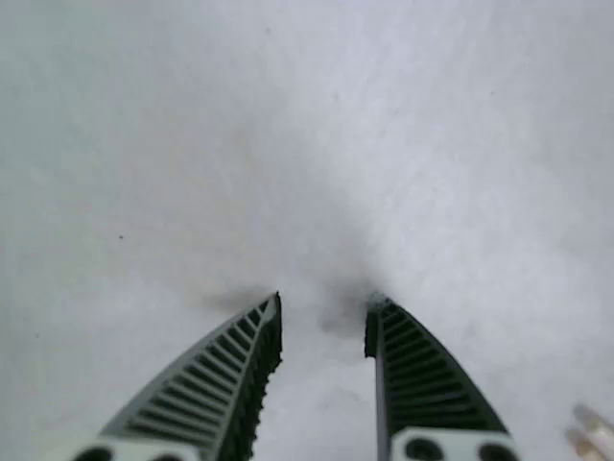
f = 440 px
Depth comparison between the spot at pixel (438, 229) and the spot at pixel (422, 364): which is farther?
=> The spot at pixel (438, 229).
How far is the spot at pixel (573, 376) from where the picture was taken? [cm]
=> 13.2 cm.
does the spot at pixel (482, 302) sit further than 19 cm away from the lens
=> No.
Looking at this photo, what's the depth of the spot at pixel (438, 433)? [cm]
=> 7.5 cm.
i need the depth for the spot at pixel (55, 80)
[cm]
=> 10.4 cm.
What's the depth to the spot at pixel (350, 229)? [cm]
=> 11.7 cm.
